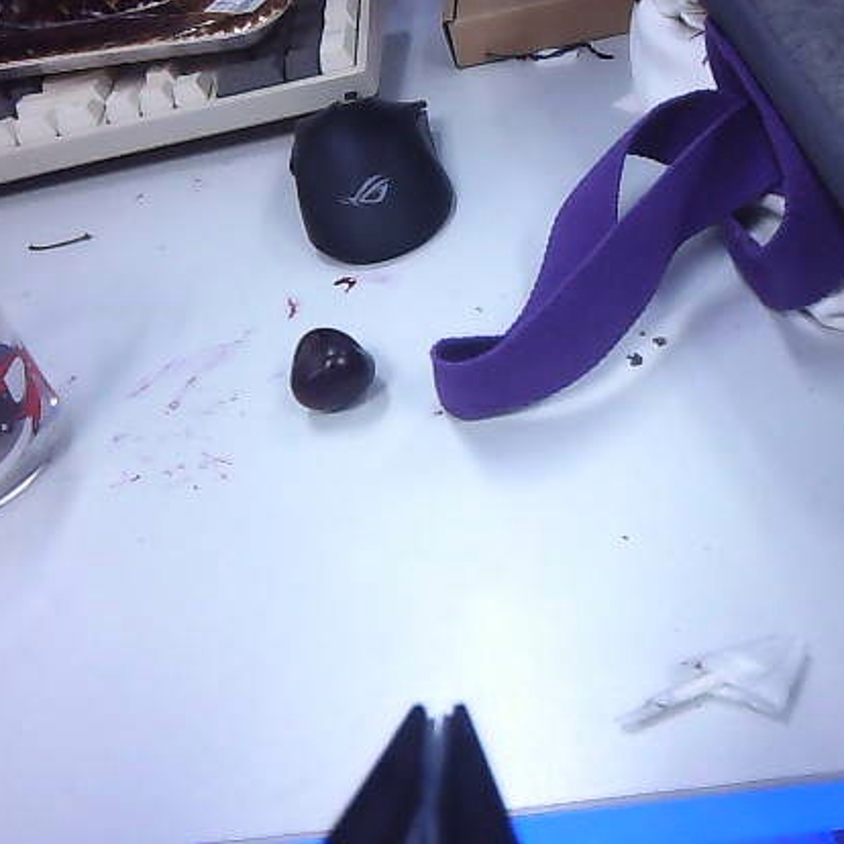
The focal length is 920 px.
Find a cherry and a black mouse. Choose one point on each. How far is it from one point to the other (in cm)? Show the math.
Cherry: at (331, 370), depth ~ 31.2 cm
Black mouse: at (372, 176), depth ~ 39.7 cm
Gap in the image plane ~ 8.1 cm
Depth gap = 39.7 - 31.2 = 8.5 cm
Distance = sqrt(gap in the image plane**2 + depth gap**2) = sqrt(8.1**2 + 8.5**2) = 11.7 cm
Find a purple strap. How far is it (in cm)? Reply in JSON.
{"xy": [614, 274], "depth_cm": 29.5}
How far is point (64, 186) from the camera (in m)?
0.521
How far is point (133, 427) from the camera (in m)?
0.342
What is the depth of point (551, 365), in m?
0.296
